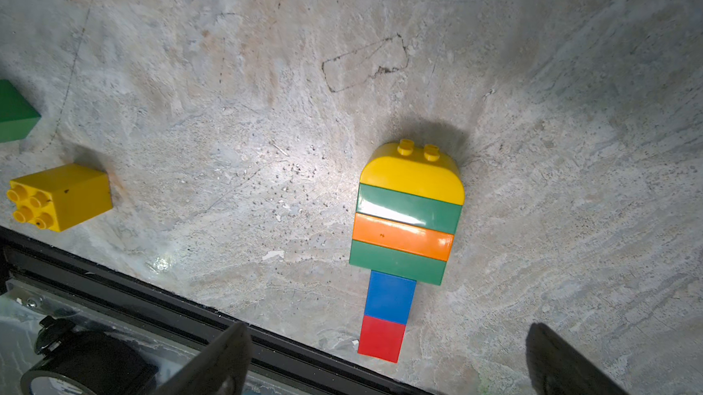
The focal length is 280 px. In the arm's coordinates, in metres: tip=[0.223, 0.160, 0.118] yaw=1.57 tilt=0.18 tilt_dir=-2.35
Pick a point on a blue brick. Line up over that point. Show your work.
Blue brick: pixel (390, 294)
Where the gripper would land: (403, 222)
Gap right in the image ≈ -0.009 m
Gap up in the image ≈ -0.055 m
Image right, in the arm's axes = (cos(yaw), sin(yaw)) = (cos(1.57), sin(1.57)) = (0.001, 1.000)
Image up, in the arm's axes = (-sin(yaw), cos(yaw)) = (-1.000, 0.001)
Move = gap right · image right + gap up · image up = -0.009 · (0.001, 1.000) + (-0.055) · (-1.000, 0.001) = (0.055, -0.009) m
Target = tip + move = (0.223, 0.160) + (0.055, -0.009) = (0.278, 0.151) m
Length of the move = √(0.055² + (-0.009)²) = 0.056 m
Lined up to begin with (within 0.02 m)? 0.056 ≥ 0.02, so no
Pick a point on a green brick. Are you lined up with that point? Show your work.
Green brick: pixel (409, 209)
Where the gripper would land: (403, 222)
Gap right in the image ≈ 0.003 m
Gap up in the image ≈ 0.008 m
Image right, in the arm's axes = (cos(yaw), sin(yaw)) = (cos(1.57), sin(1.57)) = (0.001, 1.000)
Image up, in the arm's axes = (-sin(yaw), cos(yaw)) = (-1.000, 0.001)
Move = gap right · image right + gap up · image up = 0.003 · (0.001, 1.000) + 0.008 · (-1.000, 0.001) = (-0.008, 0.003) m
Target = tip + move = (0.223, 0.160) + (-0.008, 0.003) = (0.215, 0.163) m
Length of the move = √((-0.008)² + 0.003²) = 0.009 m
Lined up (within 0.02 m)? 0.009 < 0.02, so yes
